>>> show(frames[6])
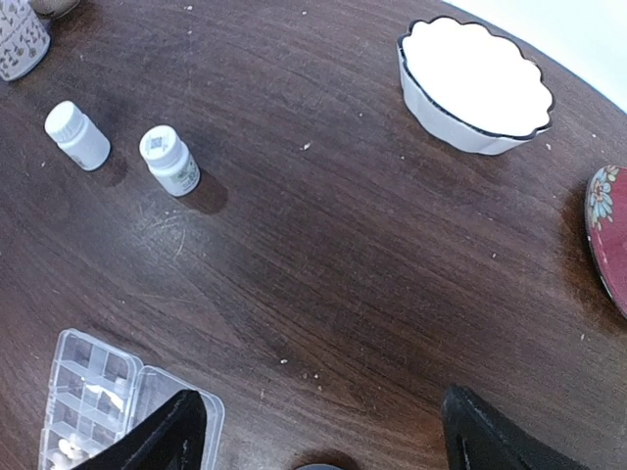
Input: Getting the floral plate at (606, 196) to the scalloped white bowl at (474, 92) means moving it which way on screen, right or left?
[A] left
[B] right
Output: [A]
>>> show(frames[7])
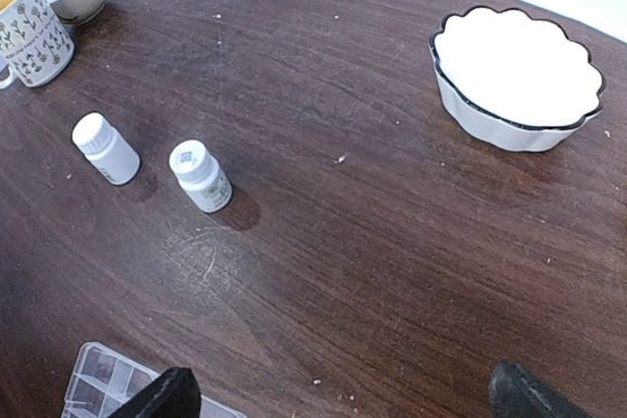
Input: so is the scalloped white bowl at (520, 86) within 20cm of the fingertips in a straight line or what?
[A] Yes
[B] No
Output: [B]
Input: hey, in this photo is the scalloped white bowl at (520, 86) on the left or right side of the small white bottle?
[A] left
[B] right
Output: [B]
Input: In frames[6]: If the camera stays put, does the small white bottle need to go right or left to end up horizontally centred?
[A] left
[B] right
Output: [B]
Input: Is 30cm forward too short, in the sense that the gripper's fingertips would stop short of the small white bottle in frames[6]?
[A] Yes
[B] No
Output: [B]
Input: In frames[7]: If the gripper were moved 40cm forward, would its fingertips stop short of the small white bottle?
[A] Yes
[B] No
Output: [B]
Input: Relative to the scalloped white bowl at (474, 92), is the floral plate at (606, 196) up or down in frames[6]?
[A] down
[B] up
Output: [A]
